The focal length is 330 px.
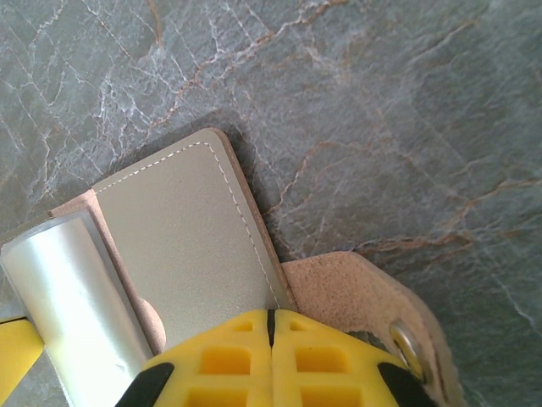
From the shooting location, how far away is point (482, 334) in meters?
0.071

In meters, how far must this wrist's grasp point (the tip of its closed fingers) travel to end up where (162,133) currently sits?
0.066

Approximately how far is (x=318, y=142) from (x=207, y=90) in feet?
0.113

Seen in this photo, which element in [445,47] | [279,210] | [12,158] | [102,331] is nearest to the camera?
[445,47]

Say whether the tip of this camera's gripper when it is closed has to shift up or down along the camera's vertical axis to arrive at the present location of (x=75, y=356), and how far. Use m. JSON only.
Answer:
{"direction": "down", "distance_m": 0.026}

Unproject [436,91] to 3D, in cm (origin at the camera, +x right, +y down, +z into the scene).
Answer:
(3.1, -2.1, 6.3)

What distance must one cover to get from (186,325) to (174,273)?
0.062 ft

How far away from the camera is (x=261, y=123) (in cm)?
8.3

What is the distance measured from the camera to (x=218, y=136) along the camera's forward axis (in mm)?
86

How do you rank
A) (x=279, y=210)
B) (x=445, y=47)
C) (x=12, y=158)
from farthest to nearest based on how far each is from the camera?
1. (x=12, y=158)
2. (x=279, y=210)
3. (x=445, y=47)

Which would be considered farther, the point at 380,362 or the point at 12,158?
the point at 12,158

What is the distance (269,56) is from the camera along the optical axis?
7.7 cm

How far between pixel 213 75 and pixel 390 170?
0.166ft

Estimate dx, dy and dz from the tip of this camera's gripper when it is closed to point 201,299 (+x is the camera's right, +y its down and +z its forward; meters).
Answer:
(-0.023, -0.004, 0.010)

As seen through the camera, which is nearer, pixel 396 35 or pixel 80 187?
pixel 396 35

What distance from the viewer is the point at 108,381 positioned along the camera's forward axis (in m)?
0.127

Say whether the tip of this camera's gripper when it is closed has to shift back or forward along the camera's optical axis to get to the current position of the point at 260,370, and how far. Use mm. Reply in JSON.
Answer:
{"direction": "back", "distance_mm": 32}

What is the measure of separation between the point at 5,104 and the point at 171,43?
0.102m

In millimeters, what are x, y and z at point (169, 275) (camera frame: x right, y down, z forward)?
(-34, 24, 107)

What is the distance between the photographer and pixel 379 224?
0.075 metres

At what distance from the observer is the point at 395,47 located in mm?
64

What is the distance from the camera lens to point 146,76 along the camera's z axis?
97 millimetres

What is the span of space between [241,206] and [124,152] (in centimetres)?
5.2

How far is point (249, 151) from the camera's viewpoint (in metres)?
0.087

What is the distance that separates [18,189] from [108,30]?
103mm

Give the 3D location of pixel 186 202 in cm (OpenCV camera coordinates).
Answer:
(-2.5, 0.0, 9.6)
